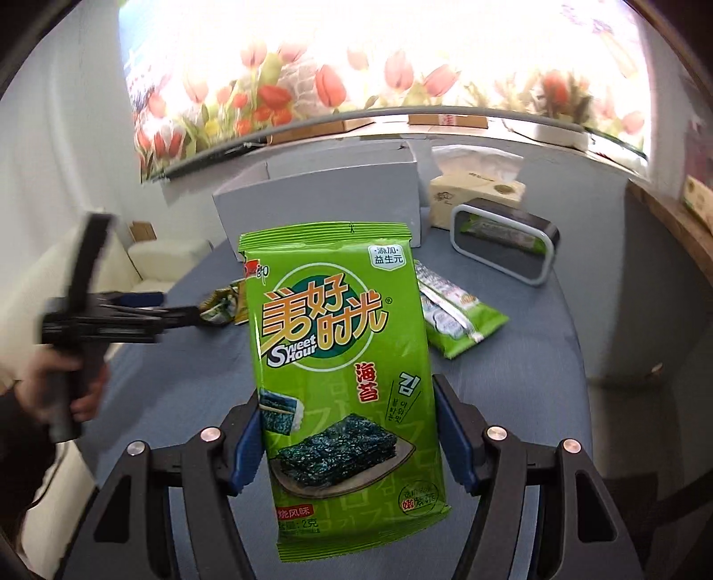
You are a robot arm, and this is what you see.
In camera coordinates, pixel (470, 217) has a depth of 29.7 centimetres.
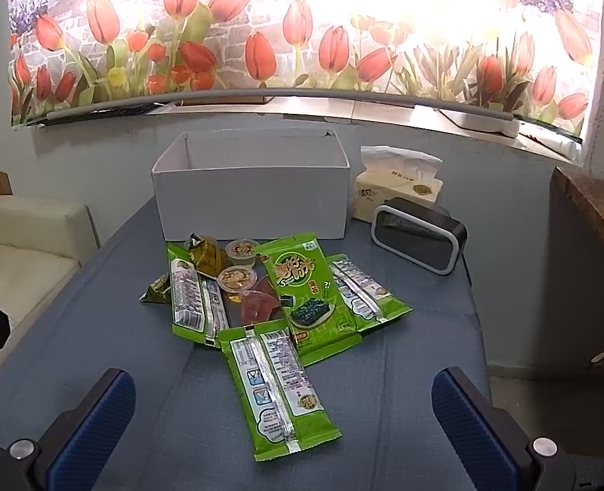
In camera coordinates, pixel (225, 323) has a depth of 38.5 centimetres.
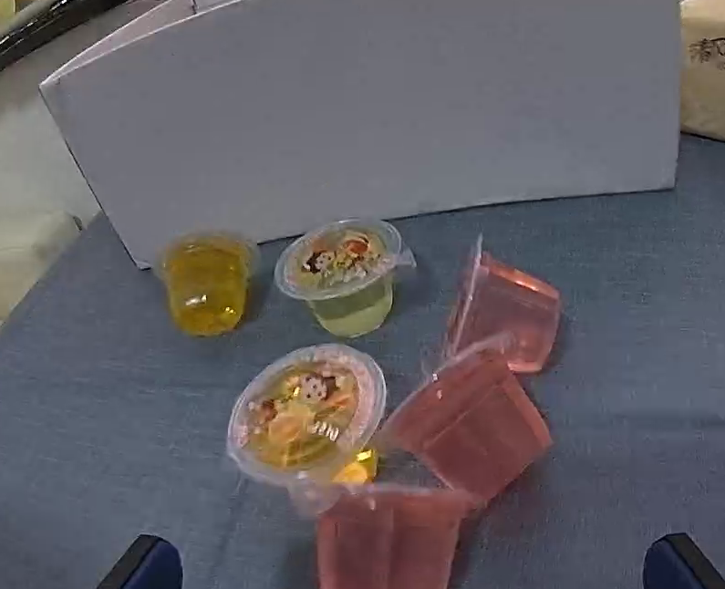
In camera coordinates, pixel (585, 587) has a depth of 12.0 centimetres.
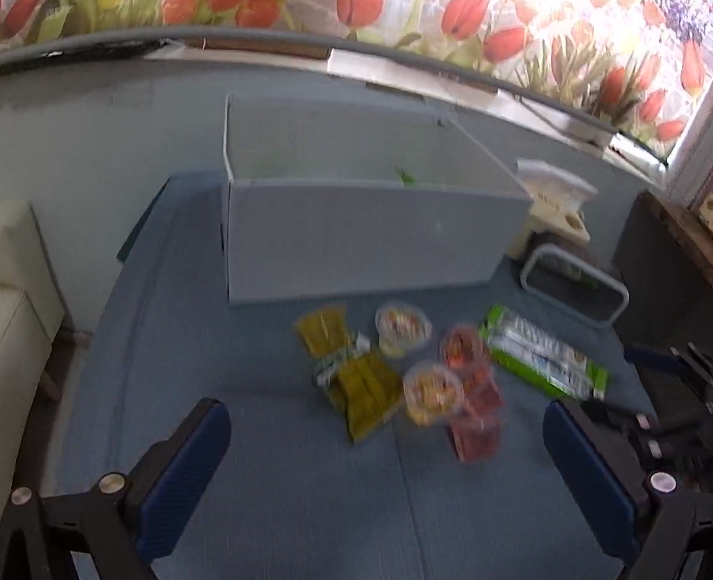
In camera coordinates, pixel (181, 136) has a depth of 50.7 centimetres.
